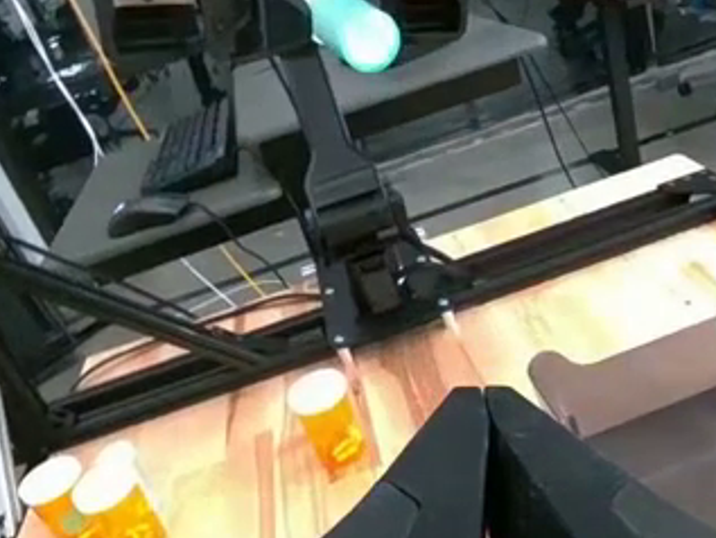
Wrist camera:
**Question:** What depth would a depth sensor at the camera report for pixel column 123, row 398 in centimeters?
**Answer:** From the lens, pixel column 123, row 398 is about 74.4 centimeters away.

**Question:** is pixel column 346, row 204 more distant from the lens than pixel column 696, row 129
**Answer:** no

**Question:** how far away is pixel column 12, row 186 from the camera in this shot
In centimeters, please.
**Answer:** Seen from the camera, pixel column 12, row 186 lies at a depth of 339.8 centimeters.

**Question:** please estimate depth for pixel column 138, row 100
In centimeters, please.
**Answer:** The depth of pixel column 138, row 100 is 352.1 centimeters.

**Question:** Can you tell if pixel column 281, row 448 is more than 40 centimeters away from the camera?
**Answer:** yes

